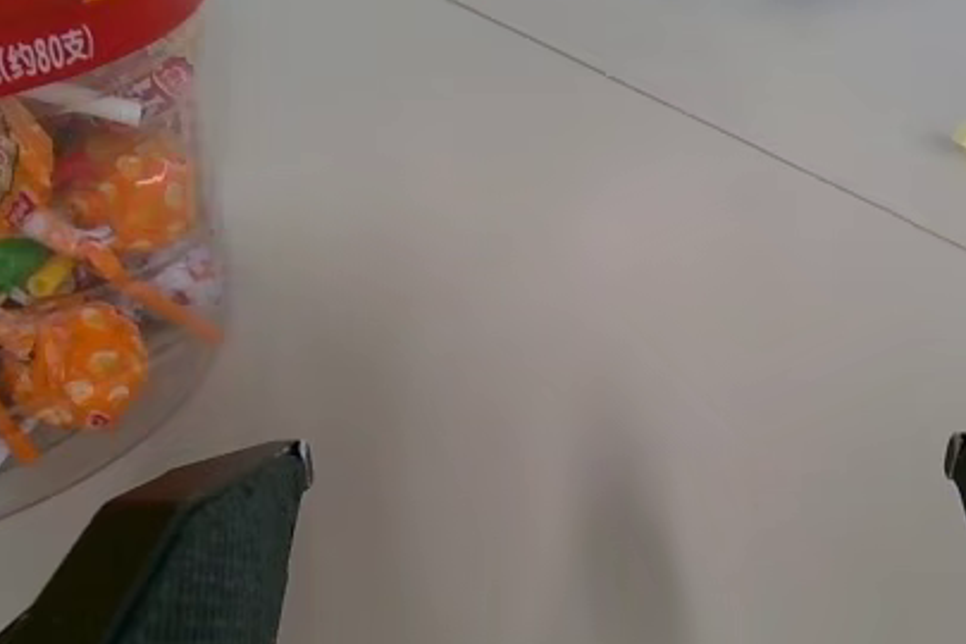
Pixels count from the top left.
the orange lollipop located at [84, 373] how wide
2.4 cm
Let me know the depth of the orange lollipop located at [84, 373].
17.0 cm
